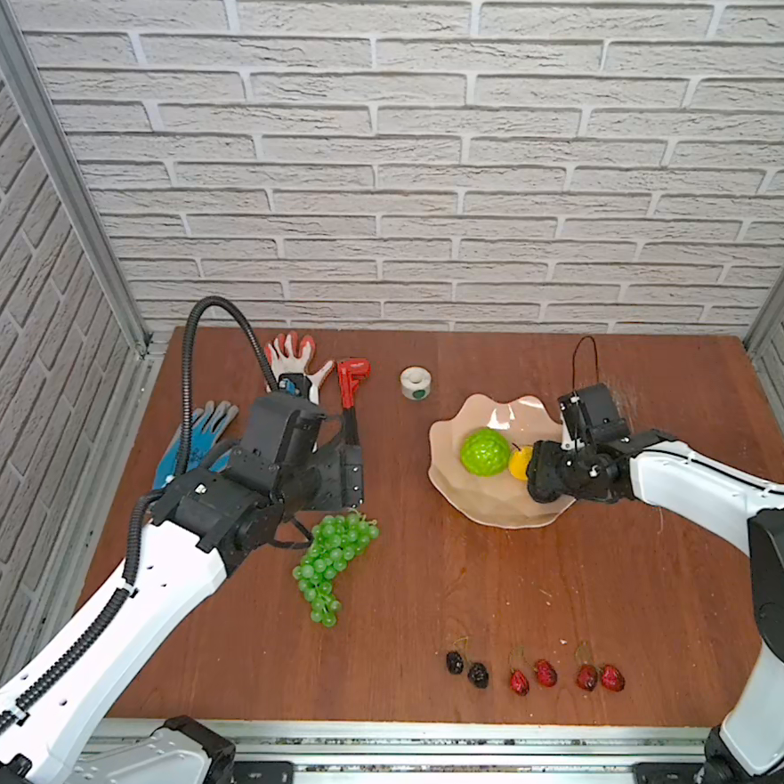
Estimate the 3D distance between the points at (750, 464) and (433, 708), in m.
0.662
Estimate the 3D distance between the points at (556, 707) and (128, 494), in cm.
70.9
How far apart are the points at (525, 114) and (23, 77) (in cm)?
69.7
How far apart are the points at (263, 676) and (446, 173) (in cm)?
78.4
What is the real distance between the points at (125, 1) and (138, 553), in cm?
74.1
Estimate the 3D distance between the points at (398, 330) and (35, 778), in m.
0.967
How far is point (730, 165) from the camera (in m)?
1.015
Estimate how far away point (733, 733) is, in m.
0.656
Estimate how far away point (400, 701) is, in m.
0.829
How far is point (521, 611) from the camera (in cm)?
90.9
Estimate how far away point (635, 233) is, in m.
1.116
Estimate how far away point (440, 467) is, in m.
0.998
